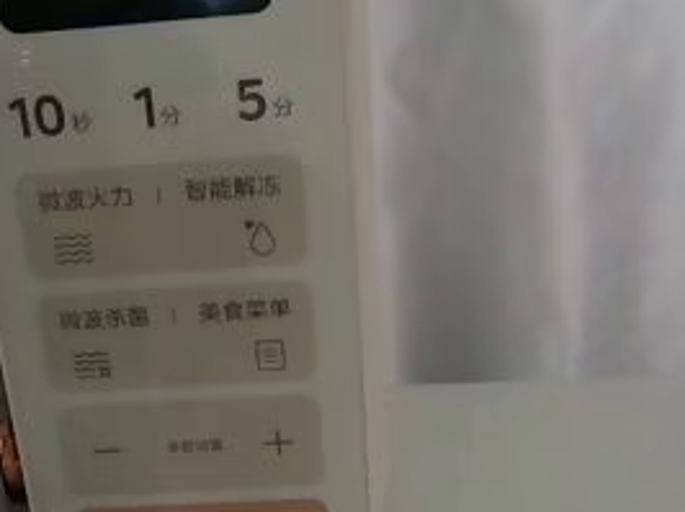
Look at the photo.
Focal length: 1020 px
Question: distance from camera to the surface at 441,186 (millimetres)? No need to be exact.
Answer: 551

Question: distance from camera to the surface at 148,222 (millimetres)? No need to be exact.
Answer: 205

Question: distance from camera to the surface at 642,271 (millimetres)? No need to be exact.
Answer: 564

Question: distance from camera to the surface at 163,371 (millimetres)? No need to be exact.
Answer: 216

